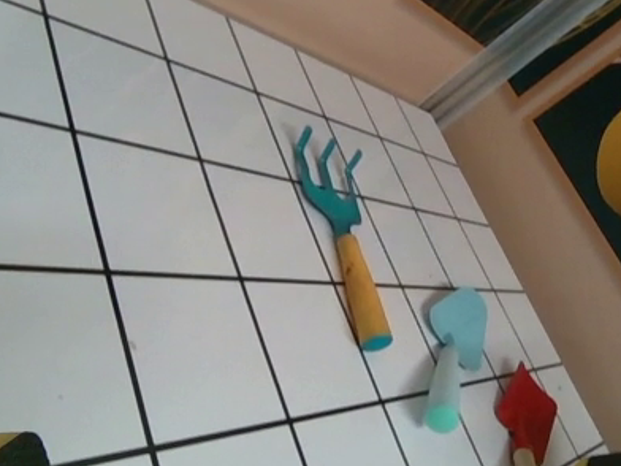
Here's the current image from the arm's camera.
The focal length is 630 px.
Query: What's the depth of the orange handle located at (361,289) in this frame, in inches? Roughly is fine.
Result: Its depth is about 19 in.
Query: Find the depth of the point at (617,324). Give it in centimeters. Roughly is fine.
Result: Depth: 78 cm.
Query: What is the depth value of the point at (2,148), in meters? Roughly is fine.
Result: I'd say 0.35 m.
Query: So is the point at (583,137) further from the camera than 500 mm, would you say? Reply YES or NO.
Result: YES
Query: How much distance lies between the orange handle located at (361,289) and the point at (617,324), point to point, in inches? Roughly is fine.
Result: Best guess: 18 in.
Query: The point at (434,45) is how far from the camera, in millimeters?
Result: 849 mm or so.
